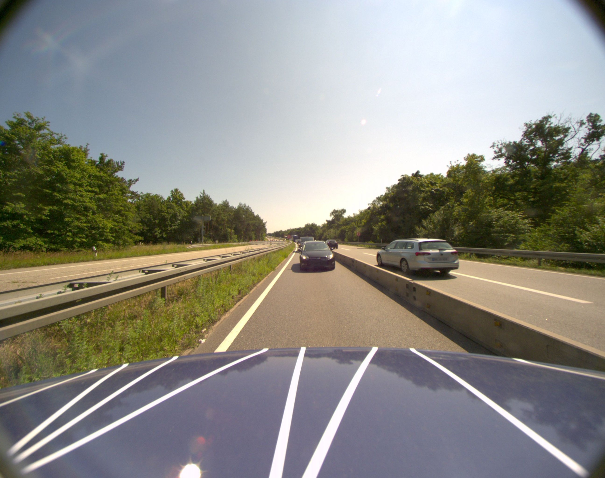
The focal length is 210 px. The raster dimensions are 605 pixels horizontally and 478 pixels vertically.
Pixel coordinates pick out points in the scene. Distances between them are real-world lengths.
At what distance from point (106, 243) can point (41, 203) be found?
18.7 ft

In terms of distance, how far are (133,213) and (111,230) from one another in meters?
2.88

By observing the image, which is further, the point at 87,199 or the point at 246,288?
the point at 87,199

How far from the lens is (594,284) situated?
22.4ft

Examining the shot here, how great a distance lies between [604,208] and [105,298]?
20580 mm

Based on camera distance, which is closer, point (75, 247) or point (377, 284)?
point (377, 284)

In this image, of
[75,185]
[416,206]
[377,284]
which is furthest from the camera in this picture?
[416,206]

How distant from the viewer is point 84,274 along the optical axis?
9145mm

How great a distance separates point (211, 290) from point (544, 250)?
56.2 ft

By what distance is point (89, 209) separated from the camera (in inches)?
773

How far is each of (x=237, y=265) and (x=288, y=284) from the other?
2.11 m

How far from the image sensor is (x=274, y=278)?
31.6ft

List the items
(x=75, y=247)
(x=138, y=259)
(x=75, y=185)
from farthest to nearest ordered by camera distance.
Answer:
1. (x=75, y=185)
2. (x=75, y=247)
3. (x=138, y=259)

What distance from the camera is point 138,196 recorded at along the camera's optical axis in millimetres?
26739

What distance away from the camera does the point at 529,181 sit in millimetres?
22754

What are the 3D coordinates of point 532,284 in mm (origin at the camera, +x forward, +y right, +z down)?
(6988, 7526, 1422)

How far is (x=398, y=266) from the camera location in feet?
30.1

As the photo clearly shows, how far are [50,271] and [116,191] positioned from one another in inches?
613

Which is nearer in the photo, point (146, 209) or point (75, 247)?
point (75, 247)

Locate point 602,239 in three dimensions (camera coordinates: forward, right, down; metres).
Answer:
(8.65, 12.16, -0.10)

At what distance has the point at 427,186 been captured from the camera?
32.5 m

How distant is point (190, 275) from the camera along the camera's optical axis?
4.90 meters

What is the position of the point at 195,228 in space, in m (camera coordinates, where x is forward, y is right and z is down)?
(64.50, -32.72, -3.83)
